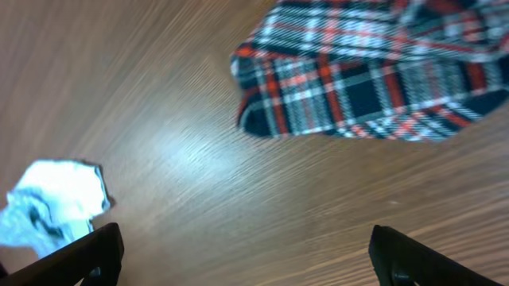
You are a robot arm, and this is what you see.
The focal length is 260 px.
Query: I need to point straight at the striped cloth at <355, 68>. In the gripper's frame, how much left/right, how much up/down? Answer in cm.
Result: Move the gripper 6.5 centimeters right and 4.6 centimeters up.
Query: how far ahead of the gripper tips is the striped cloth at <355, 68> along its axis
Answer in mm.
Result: About 96 millimeters along the axis.
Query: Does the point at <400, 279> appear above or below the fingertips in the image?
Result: The point at <400, 279> appears below the fingertips in the image.
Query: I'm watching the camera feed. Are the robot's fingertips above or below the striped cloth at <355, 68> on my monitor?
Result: The robot's fingertips appear below the striped cloth at <355, 68> in the shot.
